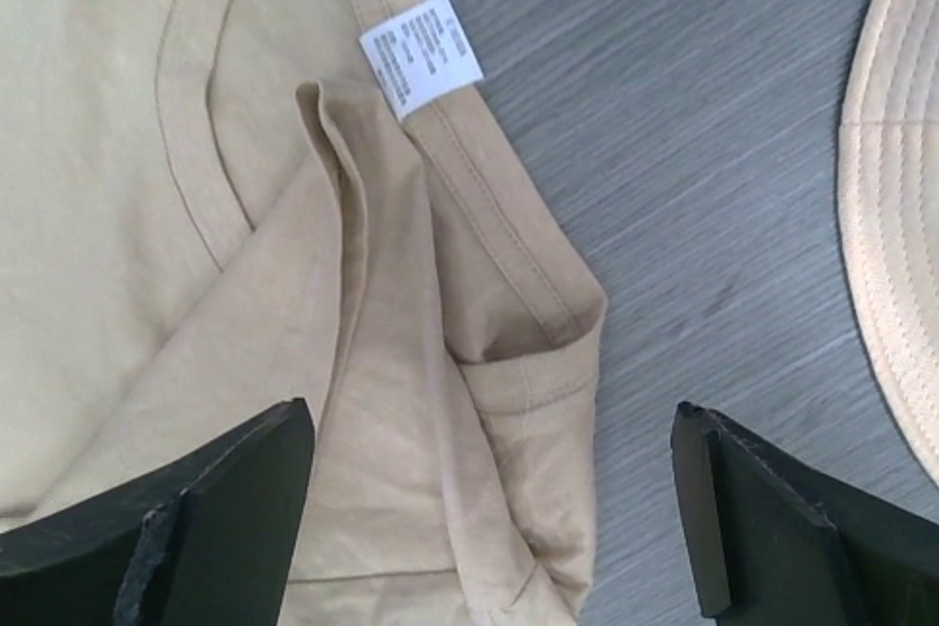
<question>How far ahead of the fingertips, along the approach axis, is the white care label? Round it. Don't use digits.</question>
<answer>fourteen centimetres</answer>
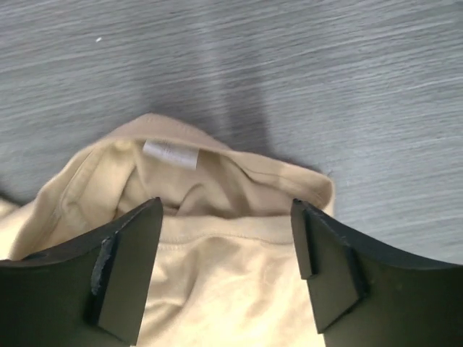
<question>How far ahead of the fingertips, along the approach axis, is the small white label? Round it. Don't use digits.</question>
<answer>four centimetres</answer>
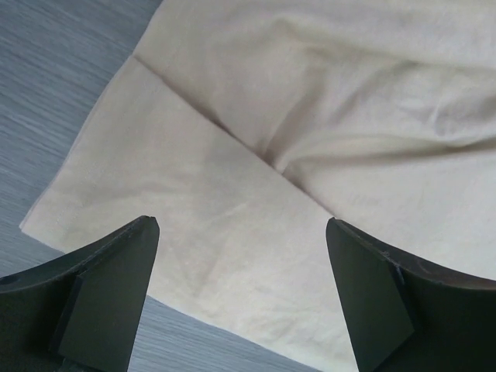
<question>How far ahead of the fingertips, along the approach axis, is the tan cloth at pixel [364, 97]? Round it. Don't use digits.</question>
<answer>ten centimetres</answer>
